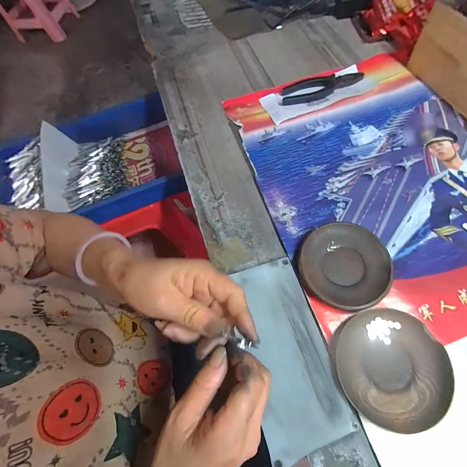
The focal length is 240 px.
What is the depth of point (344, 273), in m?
0.300
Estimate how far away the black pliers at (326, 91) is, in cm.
45.0
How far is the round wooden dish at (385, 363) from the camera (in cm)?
26.3
